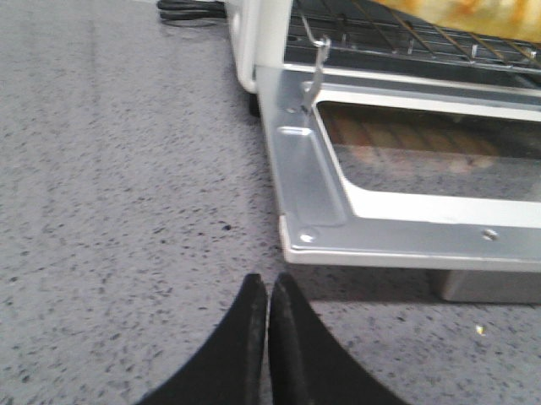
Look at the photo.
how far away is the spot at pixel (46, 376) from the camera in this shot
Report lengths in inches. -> 5.4 inches.
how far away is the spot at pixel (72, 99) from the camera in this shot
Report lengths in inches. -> 11.4 inches.
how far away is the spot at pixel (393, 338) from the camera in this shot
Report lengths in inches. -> 6.4 inches.
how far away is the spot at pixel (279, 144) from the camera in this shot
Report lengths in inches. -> 7.9 inches.
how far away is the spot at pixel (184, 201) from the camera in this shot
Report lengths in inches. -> 8.4 inches.
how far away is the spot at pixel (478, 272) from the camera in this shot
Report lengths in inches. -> 6.6 inches.
